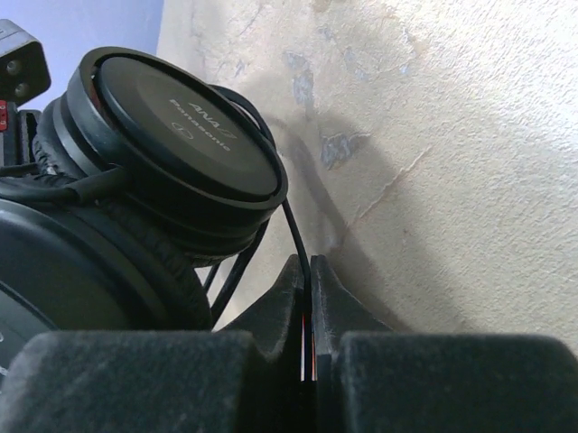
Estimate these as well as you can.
Question: Is the camera more than 70 mm away from the surface at column 146, row 192? (yes/no)
Answer: Yes.

Question: Is the camera more than 300 mm away from the surface at column 274, row 91? (yes/no)
Answer: No.

Question: Is the camera more than 18 mm away from the surface at column 130, row 388? (yes/no)
Answer: Yes.

Question: Is the camera more than 200 mm away from the surface at column 1, row 271? (yes/no)
Answer: No.

